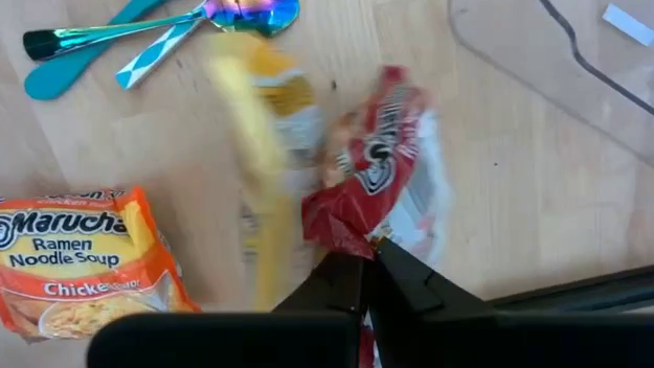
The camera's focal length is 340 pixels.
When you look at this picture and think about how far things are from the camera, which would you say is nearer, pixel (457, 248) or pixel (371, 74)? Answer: Pixel (371, 74).
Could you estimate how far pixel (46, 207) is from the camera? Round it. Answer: 21 centimeters.
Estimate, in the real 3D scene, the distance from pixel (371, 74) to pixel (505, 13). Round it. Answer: 9 centimeters.
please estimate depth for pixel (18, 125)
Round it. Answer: 22 centimeters.
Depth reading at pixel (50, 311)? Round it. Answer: 23 centimeters.
